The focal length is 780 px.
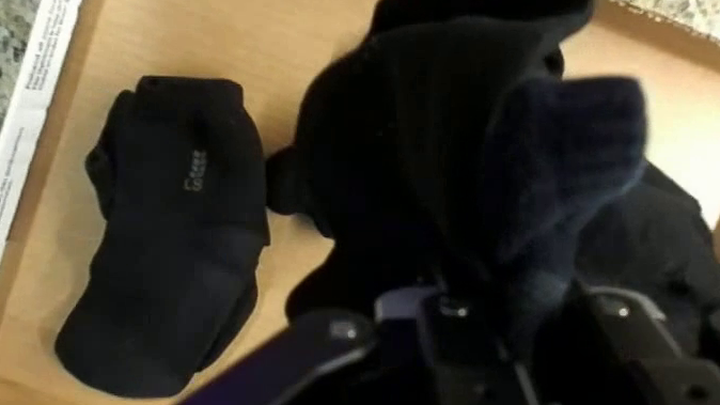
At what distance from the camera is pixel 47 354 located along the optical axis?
460 mm

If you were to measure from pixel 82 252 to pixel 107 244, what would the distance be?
0.035m

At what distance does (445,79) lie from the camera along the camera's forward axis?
0.141 meters

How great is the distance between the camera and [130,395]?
446 mm

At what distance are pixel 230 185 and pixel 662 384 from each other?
1.110 ft

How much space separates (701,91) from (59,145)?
1.192 feet

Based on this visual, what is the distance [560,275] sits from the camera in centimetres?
12.9

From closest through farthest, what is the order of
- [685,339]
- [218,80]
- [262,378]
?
[262,378], [685,339], [218,80]

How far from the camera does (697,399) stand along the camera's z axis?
98 millimetres

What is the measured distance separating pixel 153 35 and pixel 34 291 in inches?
6.44

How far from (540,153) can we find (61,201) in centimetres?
38.0

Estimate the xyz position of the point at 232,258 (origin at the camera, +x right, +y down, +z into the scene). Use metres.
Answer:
(-0.069, 0.030, 0.425)

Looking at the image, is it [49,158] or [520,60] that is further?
[49,158]

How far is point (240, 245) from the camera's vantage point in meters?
0.425

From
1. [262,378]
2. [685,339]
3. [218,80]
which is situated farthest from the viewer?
[218,80]

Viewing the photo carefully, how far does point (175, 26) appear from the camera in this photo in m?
0.434

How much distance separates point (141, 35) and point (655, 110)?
0.953ft

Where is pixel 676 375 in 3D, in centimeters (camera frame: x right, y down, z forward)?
(4.1, 2.3, 10.3)

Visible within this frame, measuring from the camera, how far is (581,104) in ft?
0.404

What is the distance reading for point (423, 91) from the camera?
0.471 ft

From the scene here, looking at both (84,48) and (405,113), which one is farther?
(84,48)

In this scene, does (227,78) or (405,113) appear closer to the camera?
(405,113)

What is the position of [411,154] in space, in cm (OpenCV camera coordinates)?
(0.9, -0.9, 14.4)
